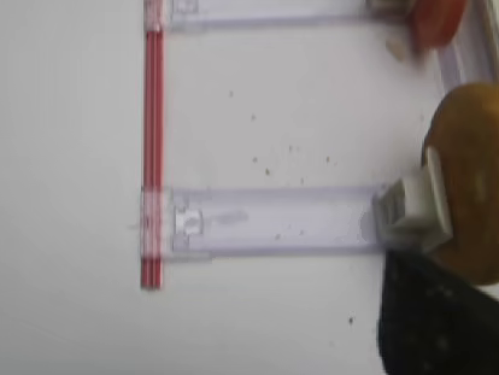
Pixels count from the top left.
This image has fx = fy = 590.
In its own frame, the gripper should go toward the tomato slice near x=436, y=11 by 132 millimeters to the right and 30 millimeters up.
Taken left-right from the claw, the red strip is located 11 millimeters to the left.
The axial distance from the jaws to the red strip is 241 millimeters.
